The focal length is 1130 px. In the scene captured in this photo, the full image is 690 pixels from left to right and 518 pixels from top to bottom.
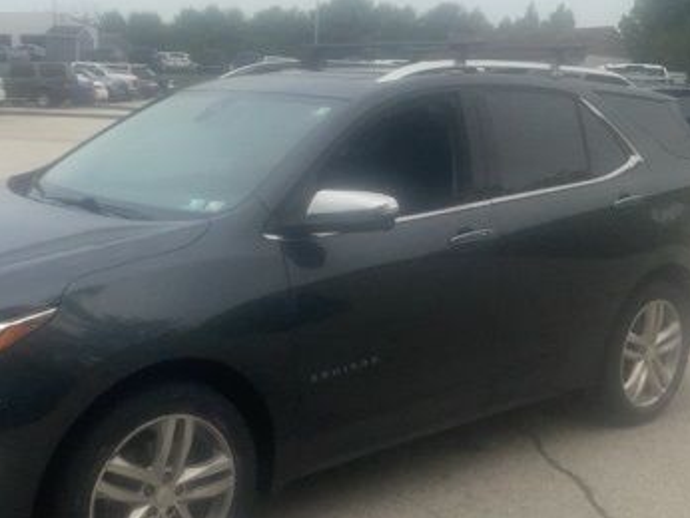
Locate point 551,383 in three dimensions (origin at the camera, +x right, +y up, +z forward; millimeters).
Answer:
(898, -547, 5014)

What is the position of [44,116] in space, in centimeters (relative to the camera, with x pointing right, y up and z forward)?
(-848, 404, 3177)

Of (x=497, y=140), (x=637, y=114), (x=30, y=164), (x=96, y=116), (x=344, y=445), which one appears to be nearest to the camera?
(x=344, y=445)

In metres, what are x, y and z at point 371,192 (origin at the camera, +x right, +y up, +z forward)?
(0.10, 0.24, 4.22)

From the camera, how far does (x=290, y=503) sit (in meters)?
4.42

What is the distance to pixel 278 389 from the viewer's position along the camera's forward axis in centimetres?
377

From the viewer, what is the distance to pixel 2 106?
121 ft

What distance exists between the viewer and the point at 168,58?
64.9 metres

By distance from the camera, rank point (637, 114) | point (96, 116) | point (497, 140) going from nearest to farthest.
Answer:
point (497, 140), point (637, 114), point (96, 116)

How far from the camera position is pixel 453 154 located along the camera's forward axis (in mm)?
4613

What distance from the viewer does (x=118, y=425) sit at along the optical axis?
333cm

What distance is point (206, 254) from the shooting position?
143 inches

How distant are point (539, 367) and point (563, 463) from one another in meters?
0.47

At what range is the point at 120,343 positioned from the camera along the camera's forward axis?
130 inches

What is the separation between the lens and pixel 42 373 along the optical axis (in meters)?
3.14

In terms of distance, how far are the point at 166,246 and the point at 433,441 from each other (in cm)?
208

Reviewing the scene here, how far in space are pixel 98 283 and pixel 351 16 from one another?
70.7 metres

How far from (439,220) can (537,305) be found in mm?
680

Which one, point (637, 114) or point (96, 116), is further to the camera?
point (96, 116)

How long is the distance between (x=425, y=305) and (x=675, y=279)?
188 centimetres

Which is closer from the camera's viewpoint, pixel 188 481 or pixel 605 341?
pixel 188 481

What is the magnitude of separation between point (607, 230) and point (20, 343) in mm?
2914
